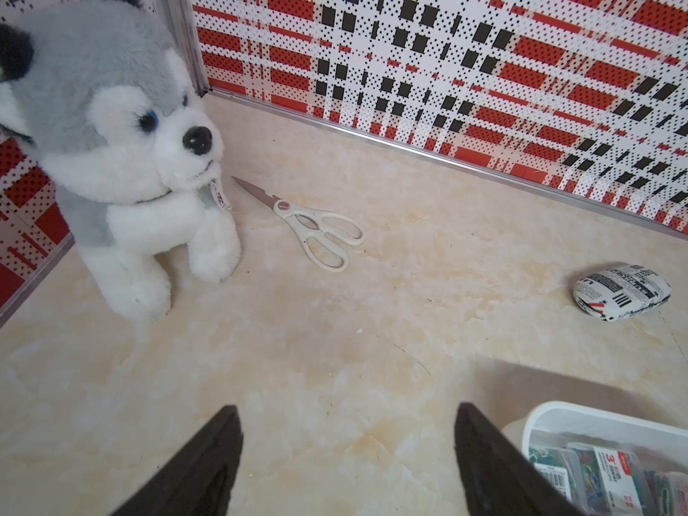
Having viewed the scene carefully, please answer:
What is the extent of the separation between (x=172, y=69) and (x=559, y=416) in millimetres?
399

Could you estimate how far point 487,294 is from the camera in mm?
379

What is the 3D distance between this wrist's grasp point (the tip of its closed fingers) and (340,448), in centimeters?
20.0

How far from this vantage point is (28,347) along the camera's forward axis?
0.260m

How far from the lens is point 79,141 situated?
0.159 metres

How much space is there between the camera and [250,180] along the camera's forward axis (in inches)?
15.90

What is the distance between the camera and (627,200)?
565 millimetres

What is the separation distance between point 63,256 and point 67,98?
232 millimetres

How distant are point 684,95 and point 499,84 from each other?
260 mm

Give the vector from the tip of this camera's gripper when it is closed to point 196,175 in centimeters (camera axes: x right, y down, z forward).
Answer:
(-10.6, -10.5, 11.2)

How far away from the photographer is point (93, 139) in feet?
0.532

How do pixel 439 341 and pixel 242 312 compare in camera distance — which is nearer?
pixel 242 312

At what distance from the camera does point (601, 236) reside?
48.1 centimetres

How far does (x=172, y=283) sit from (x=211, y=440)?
0.276 metres

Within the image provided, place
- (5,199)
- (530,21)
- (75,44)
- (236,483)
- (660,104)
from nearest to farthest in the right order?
(75,44) → (236,483) → (5,199) → (530,21) → (660,104)

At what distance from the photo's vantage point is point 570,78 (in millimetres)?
428

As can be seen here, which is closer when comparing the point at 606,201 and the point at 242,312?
the point at 242,312

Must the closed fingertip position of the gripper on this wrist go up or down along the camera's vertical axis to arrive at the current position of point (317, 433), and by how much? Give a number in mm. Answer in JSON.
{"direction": "down", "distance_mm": 100}

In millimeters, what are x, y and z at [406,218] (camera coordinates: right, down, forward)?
(92, -54, 422)

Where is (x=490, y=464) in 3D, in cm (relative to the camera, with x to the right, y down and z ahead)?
(3.7, 4.9, 7.3)

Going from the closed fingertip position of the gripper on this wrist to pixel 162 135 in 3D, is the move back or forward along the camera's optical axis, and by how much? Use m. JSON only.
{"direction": "forward", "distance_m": 0.090}

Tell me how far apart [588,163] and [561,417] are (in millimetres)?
471

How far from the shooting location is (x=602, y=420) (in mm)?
261

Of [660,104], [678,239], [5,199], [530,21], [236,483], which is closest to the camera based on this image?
[236,483]

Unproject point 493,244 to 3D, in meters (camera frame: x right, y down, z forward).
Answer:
(0.221, -0.019, 0.427)

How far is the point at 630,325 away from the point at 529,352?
0.585ft

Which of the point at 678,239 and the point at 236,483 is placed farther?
the point at 678,239
